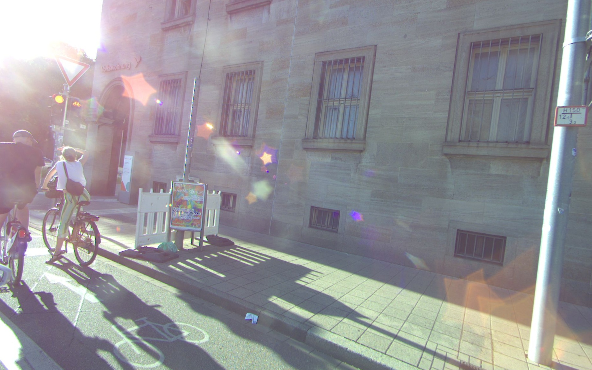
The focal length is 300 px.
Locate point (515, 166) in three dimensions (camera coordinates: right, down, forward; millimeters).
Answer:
(4034, -488, 5634)

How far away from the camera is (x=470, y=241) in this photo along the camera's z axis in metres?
6.07

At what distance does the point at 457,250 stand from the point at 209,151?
293 inches

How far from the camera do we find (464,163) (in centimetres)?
607

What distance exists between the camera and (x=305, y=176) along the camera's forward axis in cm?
791

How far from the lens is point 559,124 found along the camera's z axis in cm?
310

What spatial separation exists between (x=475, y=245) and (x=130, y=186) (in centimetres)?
1113

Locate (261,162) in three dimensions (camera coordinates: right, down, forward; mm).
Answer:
(-1031, -853, 8681)

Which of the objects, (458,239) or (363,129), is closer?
(458,239)

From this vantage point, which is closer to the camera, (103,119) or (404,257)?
(404,257)

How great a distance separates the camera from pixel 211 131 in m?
9.78

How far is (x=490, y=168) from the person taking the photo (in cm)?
582

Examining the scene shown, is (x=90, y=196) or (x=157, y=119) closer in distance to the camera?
(x=90, y=196)

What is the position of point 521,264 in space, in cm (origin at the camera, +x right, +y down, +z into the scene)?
(405, 124, 551)

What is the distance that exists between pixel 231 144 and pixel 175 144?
263 cm

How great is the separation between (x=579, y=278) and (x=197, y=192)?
6.79 m

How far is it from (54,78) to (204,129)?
3672cm

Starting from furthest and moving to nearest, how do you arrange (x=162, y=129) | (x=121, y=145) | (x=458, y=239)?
(x=121, y=145), (x=162, y=129), (x=458, y=239)

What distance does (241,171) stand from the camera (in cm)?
903

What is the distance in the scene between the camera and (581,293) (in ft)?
16.6

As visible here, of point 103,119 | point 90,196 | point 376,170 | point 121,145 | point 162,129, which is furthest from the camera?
point 121,145

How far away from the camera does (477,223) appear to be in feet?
19.3

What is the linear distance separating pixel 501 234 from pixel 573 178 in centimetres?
291
